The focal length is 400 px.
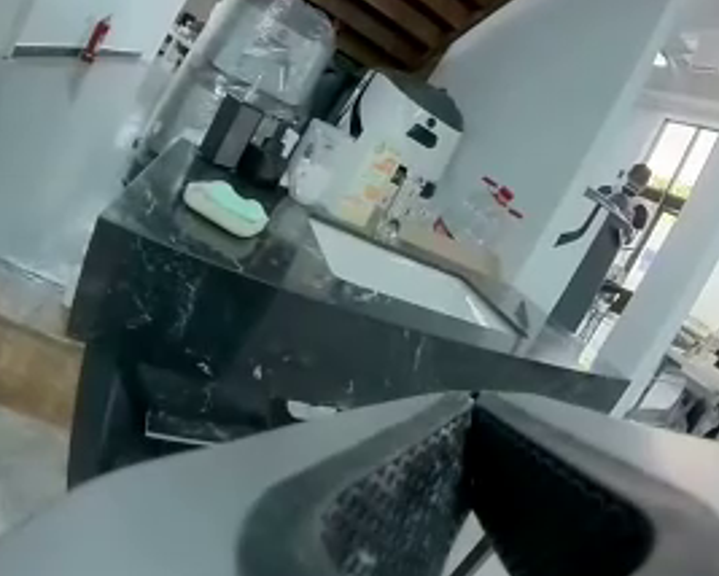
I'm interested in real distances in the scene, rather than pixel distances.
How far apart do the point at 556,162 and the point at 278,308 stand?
1.356 meters

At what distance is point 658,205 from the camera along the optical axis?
368.3 centimetres

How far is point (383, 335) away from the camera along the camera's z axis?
1.742 ft

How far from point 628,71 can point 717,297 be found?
4.921 metres

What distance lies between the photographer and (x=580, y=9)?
1423mm

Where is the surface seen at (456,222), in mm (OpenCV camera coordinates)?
(371, -253, 1537)

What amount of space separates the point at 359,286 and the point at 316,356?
119 millimetres

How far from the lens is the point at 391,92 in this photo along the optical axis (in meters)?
1.745

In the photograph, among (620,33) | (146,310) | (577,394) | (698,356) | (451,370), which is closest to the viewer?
(146,310)

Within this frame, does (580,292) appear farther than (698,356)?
No

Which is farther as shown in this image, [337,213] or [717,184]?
[717,184]

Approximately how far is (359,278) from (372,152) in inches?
13.62

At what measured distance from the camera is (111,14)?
9.948ft

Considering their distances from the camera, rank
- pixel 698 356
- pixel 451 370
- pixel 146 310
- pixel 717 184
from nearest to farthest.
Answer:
pixel 146 310 → pixel 451 370 → pixel 717 184 → pixel 698 356

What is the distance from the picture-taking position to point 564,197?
1353 mm

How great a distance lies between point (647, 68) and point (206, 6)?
5.097m

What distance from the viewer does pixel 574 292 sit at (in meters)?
1.924

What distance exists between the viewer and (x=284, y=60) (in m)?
1.568

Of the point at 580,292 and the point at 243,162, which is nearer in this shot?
the point at 243,162

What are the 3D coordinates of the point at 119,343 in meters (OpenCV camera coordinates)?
(-0.264, 0.067, 0.451)

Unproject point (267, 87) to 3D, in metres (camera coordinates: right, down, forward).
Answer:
(-0.413, -0.809, 1.589)

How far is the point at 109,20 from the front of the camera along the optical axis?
3.065 m

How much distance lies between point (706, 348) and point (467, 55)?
267.3cm
